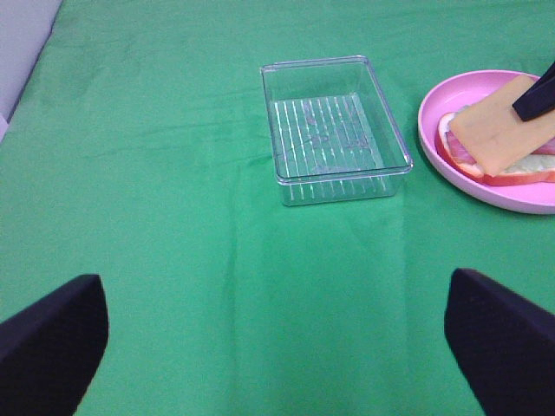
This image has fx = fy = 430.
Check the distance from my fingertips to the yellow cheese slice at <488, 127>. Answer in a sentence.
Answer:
The distance separating the yellow cheese slice at <488, 127> from the fingertips is 39.9 centimeters.
